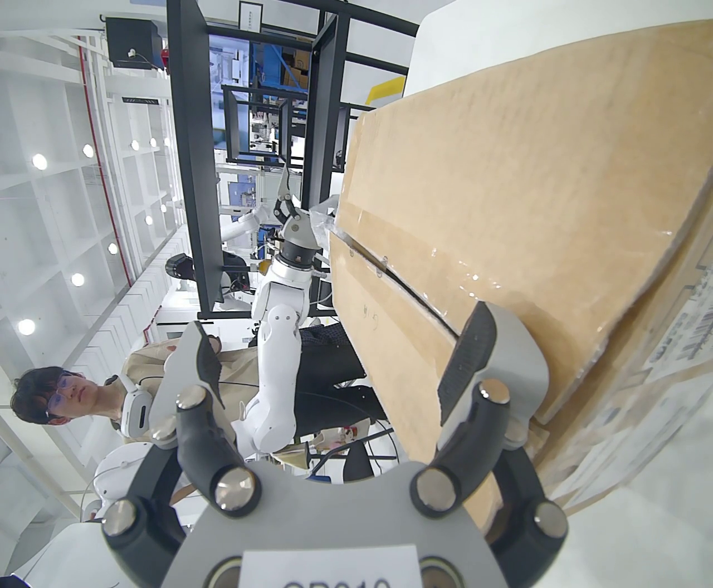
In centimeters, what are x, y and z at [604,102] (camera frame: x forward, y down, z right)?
(7.3, -5.9, 7.9)

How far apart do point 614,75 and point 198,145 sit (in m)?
0.820

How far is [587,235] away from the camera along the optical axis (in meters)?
0.080

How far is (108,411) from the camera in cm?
87.0

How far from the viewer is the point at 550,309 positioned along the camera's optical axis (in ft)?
0.296

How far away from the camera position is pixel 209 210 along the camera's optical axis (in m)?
0.793

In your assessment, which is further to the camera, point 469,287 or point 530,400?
point 469,287

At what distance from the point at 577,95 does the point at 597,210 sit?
4.1 centimetres

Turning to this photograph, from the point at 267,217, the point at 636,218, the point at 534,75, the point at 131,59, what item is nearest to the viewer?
the point at 636,218

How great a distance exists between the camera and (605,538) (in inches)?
7.81

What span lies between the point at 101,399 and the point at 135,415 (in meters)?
0.152

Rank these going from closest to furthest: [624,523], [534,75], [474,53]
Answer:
[534,75]
[624,523]
[474,53]

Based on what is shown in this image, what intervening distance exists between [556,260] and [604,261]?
0.015 meters

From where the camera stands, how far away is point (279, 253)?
0.475 meters

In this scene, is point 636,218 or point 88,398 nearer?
point 636,218

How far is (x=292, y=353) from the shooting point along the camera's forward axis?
0.496m

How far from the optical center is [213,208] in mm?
839

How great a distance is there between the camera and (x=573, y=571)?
0.726 feet

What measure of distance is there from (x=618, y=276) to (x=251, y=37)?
1.063 metres

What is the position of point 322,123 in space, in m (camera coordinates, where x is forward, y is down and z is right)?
(0.705, -0.451, -0.069)

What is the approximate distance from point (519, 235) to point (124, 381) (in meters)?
1.194

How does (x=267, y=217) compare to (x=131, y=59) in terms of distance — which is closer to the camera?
(x=267, y=217)

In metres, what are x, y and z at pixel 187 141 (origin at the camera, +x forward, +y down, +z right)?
(0.595, -0.345, -0.366)
